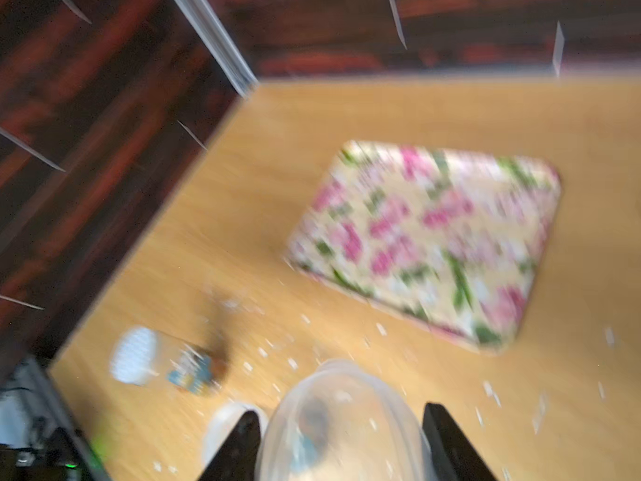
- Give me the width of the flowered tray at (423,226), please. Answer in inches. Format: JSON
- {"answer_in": 11.8}
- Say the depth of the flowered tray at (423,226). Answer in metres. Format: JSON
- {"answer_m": 0.394}
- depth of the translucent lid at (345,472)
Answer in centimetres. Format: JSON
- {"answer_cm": 9.4}
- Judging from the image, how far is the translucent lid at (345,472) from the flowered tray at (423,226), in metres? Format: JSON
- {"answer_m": 0.331}
